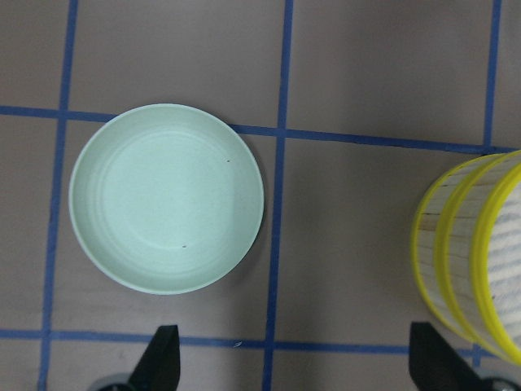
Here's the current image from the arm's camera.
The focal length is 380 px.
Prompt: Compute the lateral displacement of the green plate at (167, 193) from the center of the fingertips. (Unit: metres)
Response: It comes to 0.118 metres left.

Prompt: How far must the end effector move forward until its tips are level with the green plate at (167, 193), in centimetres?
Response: Roughly 26.0 centimetres.

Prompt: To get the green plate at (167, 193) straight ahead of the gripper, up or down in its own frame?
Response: The gripper should go up.

